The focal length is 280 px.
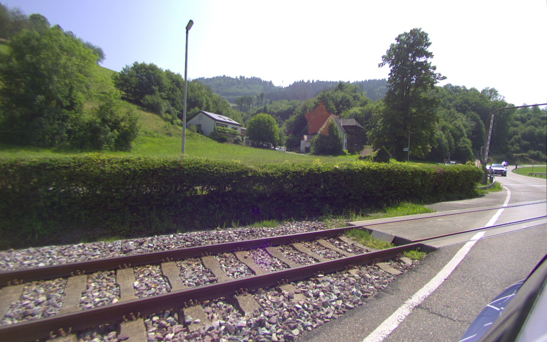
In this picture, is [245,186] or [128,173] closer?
[128,173]

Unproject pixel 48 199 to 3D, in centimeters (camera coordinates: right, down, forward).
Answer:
(-464, 63, 593)

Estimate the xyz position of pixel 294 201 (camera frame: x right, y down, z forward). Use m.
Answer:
(0.74, 1.00, 8.63)

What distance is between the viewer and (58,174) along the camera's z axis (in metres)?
5.68

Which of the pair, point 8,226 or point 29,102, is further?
point 29,102

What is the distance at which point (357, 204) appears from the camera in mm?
9874

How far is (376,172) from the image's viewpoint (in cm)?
978

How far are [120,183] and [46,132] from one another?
4114 centimetres

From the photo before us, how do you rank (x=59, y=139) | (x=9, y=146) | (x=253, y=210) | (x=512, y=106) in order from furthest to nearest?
(x=59, y=139)
(x=9, y=146)
(x=512, y=106)
(x=253, y=210)

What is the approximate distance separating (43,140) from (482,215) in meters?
46.2

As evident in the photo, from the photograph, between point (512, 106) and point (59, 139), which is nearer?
point (512, 106)

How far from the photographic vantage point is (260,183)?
788 centimetres

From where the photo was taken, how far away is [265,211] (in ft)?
26.5

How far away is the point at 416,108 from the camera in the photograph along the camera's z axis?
204ft

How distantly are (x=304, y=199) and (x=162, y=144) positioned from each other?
54432mm

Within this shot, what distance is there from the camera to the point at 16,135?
3473 cm

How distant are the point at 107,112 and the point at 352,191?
4317cm

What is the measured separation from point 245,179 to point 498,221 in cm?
681

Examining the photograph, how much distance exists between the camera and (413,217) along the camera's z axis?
7950mm

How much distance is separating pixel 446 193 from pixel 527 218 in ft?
16.2

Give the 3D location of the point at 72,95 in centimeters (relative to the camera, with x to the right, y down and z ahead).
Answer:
(-2988, -1058, 4280)

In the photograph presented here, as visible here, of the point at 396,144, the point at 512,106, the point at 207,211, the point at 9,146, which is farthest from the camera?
the point at 396,144

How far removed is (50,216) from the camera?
581 cm
